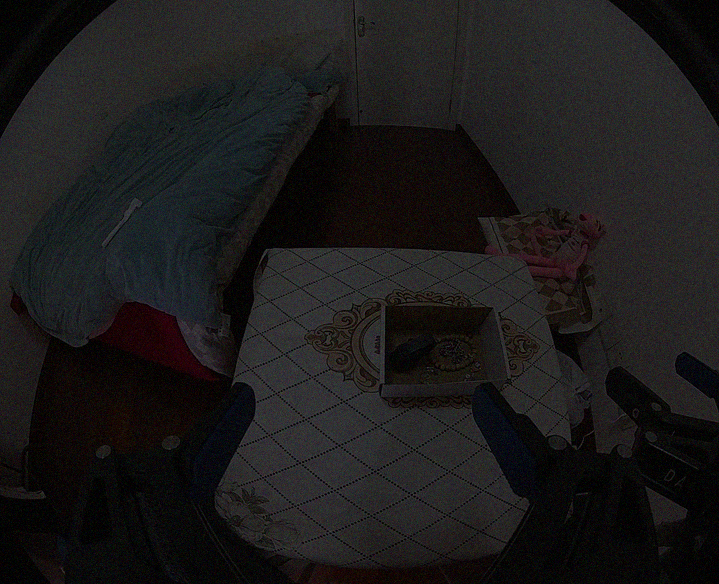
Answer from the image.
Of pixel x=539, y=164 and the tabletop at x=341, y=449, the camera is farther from pixel x=539, y=164.
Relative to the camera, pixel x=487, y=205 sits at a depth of one hundred forty-one centimetres.
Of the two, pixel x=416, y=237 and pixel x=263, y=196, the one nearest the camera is pixel x=263, y=196.
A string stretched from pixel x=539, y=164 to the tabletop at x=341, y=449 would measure one hundred thirty-seven centimetres.
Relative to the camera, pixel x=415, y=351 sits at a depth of thirty-nine centimetres.
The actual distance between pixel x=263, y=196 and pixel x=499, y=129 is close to one hundred forty-nine centimetres.
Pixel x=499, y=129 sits one hundred thirty centimetres from the camera.
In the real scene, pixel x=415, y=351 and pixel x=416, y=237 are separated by ninety-seven centimetres, point to point.
